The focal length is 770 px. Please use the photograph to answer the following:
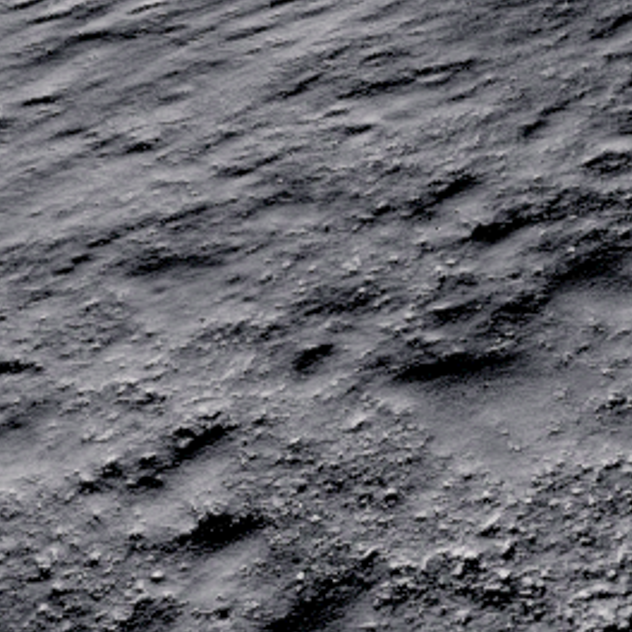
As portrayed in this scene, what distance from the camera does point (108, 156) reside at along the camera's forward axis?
12.3 metres

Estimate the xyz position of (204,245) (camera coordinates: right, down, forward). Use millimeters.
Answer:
(-1258, -749, 9539)

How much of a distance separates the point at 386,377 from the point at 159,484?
87.0 inches

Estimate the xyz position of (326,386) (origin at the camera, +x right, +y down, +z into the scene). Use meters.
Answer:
(0.13, 0.69, 7.06)

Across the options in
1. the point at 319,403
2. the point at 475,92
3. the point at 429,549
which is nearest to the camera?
the point at 429,549

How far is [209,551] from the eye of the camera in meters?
6.02

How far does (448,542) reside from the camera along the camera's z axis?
17.7 feet

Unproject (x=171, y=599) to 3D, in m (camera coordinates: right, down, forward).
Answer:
(-1.09, 2.20, 5.78)

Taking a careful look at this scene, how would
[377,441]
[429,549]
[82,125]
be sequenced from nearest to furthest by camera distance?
1. [429,549]
2. [377,441]
3. [82,125]

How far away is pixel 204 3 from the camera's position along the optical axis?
1653 cm

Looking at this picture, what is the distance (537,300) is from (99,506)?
14.2ft

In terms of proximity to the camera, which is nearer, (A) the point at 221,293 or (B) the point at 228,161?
(A) the point at 221,293

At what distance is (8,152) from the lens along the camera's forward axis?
1366cm

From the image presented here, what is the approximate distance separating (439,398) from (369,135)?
488 cm

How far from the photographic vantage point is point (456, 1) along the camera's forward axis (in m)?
12.7

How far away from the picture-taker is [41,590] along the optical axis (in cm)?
623

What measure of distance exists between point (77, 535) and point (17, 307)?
398 cm

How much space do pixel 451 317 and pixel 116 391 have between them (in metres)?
3.42

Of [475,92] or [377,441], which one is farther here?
[475,92]

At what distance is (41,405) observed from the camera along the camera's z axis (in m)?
8.11

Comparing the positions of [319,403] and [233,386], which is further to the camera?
[233,386]

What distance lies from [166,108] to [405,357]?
302 inches

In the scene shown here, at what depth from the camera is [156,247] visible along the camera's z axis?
9.84m
